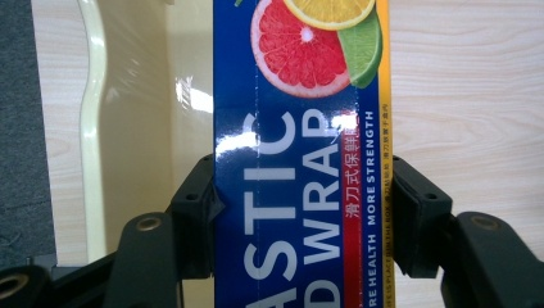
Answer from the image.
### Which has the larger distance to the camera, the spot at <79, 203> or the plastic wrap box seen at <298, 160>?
the spot at <79, 203>

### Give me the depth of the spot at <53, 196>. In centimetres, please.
~29.2 cm

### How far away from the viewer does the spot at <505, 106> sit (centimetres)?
~36.3 cm

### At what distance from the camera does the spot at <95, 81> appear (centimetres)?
~15.9 cm

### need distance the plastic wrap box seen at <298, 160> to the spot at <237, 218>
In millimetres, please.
~24 mm

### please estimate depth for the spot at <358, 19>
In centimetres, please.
~8.4 cm

